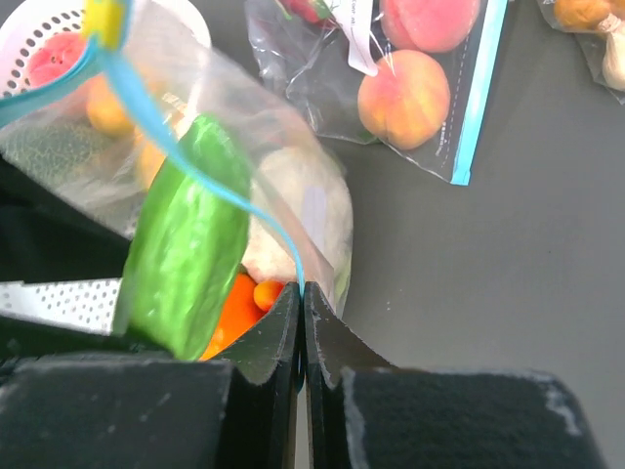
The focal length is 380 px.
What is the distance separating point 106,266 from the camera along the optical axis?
0.595ft

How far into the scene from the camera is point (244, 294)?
0.29m

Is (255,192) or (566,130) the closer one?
(255,192)

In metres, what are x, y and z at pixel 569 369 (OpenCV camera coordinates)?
(0.198, 0.102, 0.291)

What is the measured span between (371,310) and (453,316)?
2.67 inches

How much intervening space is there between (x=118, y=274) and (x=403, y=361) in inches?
9.21

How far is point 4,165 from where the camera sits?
0.451 ft

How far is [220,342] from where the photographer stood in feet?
0.92

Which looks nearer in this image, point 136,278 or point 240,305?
point 136,278

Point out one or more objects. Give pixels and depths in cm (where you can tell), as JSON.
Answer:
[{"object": "white tag", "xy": [361, 38], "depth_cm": 27.1}, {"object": "light-blue zip strip", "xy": [166, 137]}]

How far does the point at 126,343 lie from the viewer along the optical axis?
14.4 cm

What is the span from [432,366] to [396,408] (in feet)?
1.02

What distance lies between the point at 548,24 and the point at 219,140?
1.121 feet

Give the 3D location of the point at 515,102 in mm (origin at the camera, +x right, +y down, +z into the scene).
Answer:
(175, -117, 327)

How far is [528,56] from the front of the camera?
12.98 inches

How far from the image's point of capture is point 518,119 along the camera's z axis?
0.33 metres

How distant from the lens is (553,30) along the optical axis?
1.075 ft
